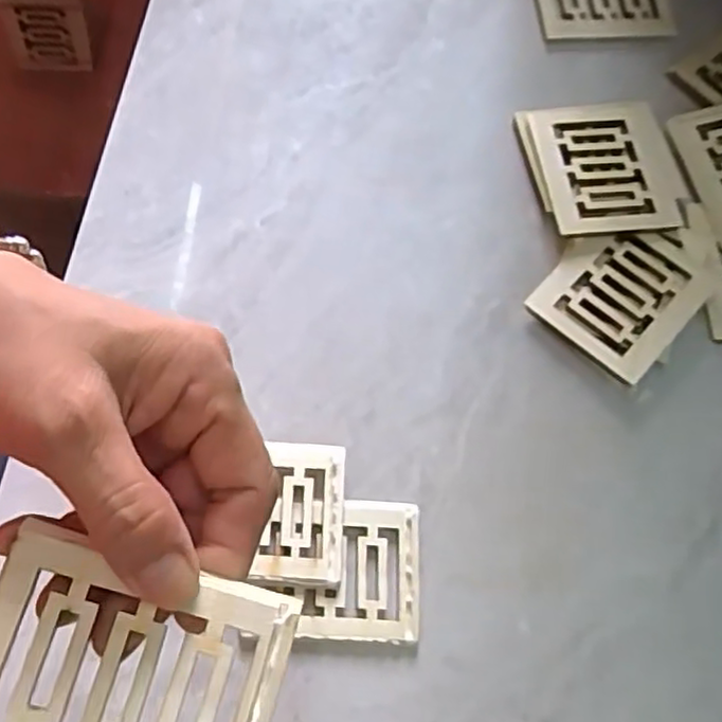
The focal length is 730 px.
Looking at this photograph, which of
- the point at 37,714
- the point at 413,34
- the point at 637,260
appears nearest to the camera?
the point at 37,714

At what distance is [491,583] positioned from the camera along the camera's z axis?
0.34 metres

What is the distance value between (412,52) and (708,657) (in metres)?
0.35

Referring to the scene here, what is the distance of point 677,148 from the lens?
44.0 cm

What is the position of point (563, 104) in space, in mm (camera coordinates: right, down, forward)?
(111, -141, 443)

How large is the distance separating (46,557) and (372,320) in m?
0.23

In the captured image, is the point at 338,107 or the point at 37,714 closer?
the point at 37,714

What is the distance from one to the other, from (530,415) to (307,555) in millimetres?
134

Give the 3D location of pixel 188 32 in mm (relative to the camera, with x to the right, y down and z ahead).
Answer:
(-99, -183, 426)

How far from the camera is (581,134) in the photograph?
43.1cm

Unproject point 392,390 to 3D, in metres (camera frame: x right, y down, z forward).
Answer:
(0.015, 0.016, 0.368)

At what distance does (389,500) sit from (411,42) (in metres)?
0.27

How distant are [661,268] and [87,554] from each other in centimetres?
33.0

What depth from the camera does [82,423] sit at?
17.2cm

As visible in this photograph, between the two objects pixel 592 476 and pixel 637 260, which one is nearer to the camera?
pixel 592 476

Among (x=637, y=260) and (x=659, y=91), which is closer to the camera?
(x=637, y=260)

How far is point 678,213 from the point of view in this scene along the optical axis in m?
0.42

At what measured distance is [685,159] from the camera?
1.435 feet

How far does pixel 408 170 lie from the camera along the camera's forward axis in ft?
1.36

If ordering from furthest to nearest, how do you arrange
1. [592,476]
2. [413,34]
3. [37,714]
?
1. [413,34]
2. [592,476]
3. [37,714]

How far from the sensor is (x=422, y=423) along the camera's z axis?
0.36 metres

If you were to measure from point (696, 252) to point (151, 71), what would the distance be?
1.008 ft

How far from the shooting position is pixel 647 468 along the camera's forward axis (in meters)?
0.37
